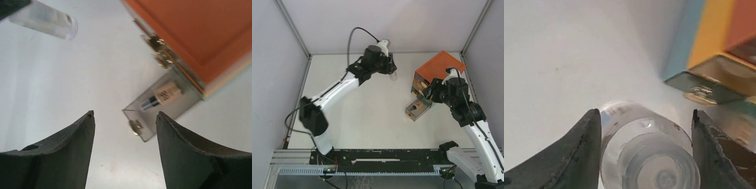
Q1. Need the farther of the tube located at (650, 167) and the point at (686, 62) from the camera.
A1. The point at (686, 62).

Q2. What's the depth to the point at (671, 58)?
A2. Around 420 mm.

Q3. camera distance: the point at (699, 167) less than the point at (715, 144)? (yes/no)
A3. No.

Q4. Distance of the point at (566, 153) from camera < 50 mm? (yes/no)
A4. No.

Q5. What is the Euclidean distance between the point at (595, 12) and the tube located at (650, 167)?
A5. Around 322 mm.

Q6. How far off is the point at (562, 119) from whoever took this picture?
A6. Around 387 mm.

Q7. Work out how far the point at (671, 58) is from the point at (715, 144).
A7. Around 327 mm.

